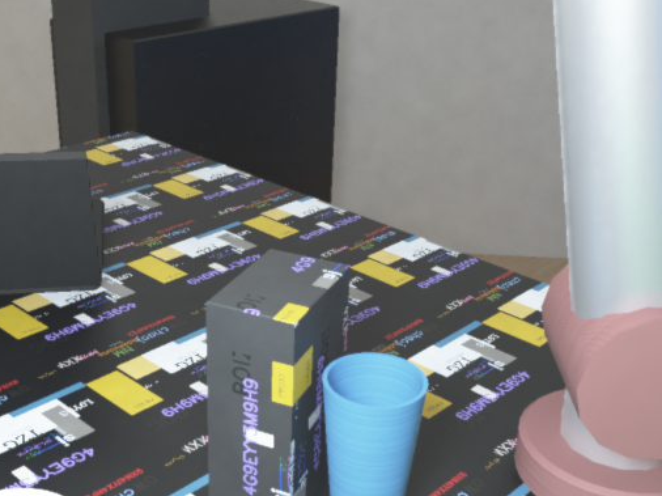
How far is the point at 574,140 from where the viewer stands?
2.001 feet

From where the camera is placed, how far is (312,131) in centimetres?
244.0

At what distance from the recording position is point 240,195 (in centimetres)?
123.3

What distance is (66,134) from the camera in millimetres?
2162

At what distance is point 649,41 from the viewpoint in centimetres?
56.1

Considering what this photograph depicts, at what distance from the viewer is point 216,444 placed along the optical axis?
0.66 meters

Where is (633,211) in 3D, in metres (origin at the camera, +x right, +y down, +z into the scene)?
(0.186, -0.023, 0.605)

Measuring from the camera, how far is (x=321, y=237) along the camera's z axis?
1.12 metres

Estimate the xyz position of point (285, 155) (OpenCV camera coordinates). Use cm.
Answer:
(-11.2, -22.9, 239.4)

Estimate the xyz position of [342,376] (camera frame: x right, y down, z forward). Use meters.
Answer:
(0.007, 0.087, 0.657)

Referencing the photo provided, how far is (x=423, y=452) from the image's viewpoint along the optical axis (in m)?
0.75

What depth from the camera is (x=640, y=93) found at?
22.59 inches

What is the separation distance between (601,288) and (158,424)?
0.36 meters
